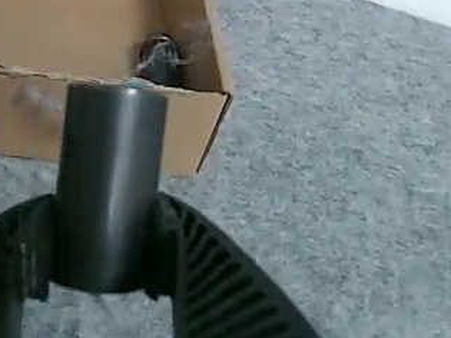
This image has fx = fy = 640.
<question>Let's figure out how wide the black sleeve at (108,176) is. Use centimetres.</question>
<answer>2.0</answer>
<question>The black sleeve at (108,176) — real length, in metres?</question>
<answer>0.039</answer>
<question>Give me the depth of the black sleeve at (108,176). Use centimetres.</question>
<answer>12.2</answer>
